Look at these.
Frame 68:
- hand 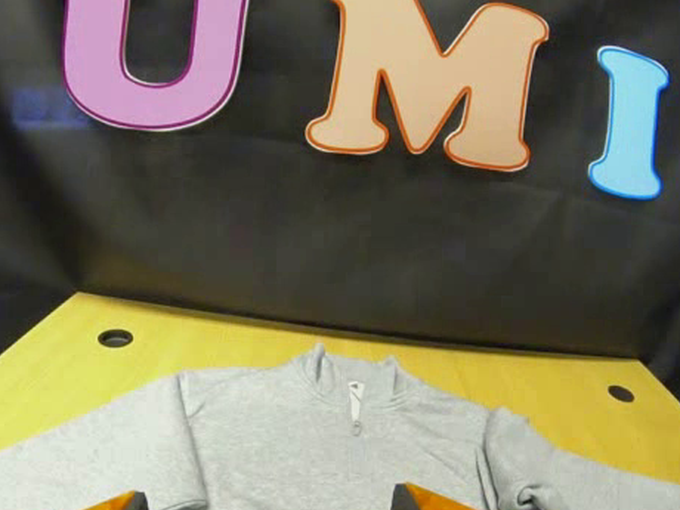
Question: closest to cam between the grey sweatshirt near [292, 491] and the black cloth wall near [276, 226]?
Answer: The grey sweatshirt is in front.

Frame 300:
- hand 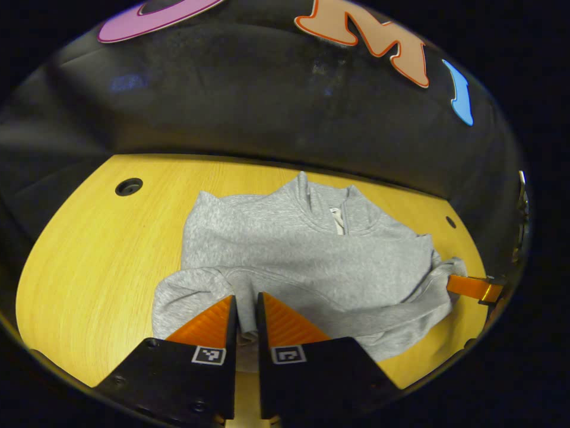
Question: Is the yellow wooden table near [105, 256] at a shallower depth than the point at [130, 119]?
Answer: yes

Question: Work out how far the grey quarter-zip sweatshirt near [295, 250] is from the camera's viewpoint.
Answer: Depth: 20.9 cm.

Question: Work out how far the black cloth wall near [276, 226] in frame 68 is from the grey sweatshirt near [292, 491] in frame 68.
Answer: That's roughly 40.4 cm.

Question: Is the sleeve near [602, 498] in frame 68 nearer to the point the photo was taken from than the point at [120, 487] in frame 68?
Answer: no

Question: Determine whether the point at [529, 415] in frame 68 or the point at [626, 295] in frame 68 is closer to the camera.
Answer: The point at [529, 415] in frame 68, it seems.

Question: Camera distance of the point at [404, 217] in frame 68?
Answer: Roughly 66.5 cm.

